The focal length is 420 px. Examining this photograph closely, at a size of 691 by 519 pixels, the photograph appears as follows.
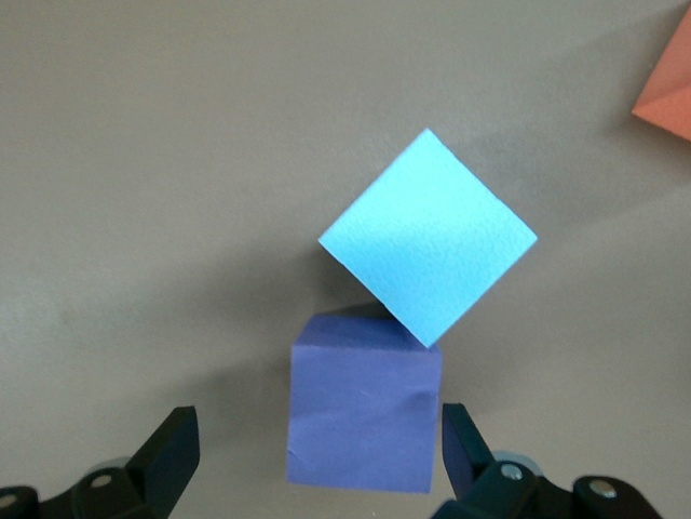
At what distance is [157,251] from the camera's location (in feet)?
0.722

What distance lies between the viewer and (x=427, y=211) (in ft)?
0.509

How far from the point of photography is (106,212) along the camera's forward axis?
220 millimetres

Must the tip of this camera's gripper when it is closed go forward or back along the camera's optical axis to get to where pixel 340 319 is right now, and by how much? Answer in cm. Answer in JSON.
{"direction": "forward", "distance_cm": 4.7}

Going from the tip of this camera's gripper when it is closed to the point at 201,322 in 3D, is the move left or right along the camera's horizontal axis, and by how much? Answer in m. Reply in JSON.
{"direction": "left", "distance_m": 0.067}

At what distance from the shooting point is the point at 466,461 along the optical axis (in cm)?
11.7

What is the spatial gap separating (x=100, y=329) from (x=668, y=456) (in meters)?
0.310

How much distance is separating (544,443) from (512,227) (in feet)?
0.445

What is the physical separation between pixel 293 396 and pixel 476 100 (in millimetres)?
164

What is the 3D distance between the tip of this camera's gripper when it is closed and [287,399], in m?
0.066

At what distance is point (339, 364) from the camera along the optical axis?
165 mm

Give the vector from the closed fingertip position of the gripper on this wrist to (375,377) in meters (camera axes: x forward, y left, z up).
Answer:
(0.001, -0.021, 0.014)

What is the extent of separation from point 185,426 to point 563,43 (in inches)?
9.29

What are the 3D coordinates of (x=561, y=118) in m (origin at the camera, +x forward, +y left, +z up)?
(0.206, -0.106, 0.071)

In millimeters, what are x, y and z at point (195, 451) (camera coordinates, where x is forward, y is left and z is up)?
(149, 54, -68)

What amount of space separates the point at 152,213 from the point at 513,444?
22.7cm

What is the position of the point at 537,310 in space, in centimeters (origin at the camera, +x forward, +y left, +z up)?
(21.4, -9.7, -2.6)

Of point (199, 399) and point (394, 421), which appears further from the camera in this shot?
point (199, 399)

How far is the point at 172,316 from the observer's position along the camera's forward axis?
223 millimetres

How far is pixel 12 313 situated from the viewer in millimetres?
227

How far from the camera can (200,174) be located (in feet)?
0.708

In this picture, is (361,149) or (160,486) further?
(361,149)

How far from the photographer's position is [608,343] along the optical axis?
0.214 metres

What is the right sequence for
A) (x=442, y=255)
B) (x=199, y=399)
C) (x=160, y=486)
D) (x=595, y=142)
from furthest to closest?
(x=199, y=399) → (x=595, y=142) → (x=442, y=255) → (x=160, y=486)

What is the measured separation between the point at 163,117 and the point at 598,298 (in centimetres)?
24.2

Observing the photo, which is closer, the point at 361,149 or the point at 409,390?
the point at 409,390

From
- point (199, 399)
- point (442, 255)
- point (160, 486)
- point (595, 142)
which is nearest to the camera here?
point (160, 486)
